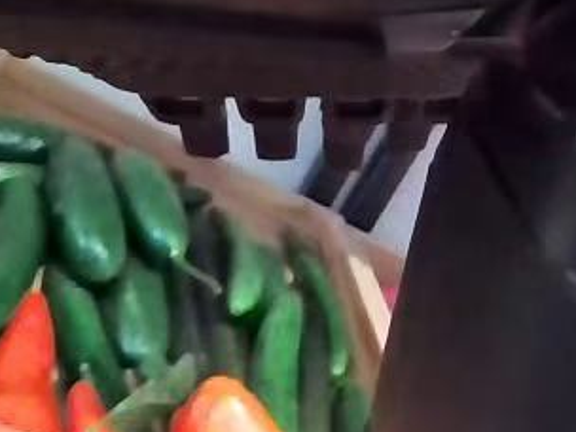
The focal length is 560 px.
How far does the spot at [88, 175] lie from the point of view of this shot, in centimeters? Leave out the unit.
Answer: 38.1
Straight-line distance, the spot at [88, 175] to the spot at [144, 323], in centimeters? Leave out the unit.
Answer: 11.7
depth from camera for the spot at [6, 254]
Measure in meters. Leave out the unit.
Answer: 0.315
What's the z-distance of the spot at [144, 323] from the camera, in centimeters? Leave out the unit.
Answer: 32.4
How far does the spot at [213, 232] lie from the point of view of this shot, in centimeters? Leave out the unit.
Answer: 43.2
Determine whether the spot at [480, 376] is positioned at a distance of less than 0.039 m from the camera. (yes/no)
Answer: no
